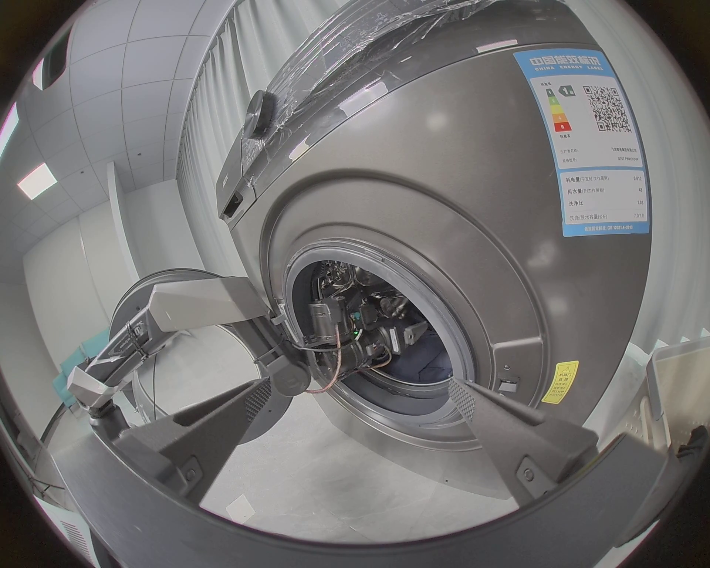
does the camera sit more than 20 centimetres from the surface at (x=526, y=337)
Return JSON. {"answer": false}
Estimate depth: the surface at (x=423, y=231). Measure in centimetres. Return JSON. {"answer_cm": 13.7}
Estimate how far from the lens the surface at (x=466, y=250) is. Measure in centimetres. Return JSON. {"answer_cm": 12.2}
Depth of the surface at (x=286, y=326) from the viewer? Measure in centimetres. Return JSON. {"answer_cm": 39.2}
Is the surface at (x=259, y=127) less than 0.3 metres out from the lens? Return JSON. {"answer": true}
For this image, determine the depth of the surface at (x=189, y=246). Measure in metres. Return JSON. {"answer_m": 2.895}
